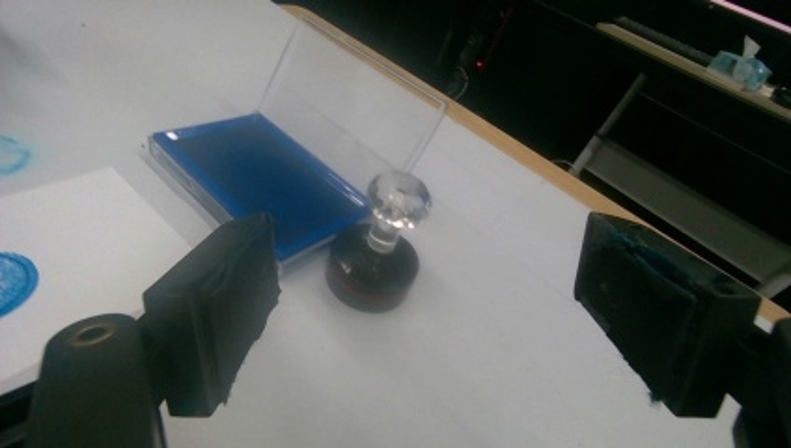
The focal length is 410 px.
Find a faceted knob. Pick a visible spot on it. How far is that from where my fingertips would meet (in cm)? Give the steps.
Where the fingertips would meet: at (426, 247), depth ≈ 11.2 cm
Faceted knob: at (400, 196), depth ≈ 20.0 cm
Ahead = object depth - fingertip depth = 20.0 - 11.2 = 8.8 cm
Right of the fingertips ≈ -0.6 cm
Down from the fingertips ≈ -2.0 cm
Straight-line distance = sqrt(ahead^2 + right^2 + down^2) = sqrt(8.8^2 + (-0.6)^2 + (-2.0)^2) = 9.0 cm
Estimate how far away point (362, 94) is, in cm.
28.4
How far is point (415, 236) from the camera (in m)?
0.295
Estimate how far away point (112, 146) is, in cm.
26.7
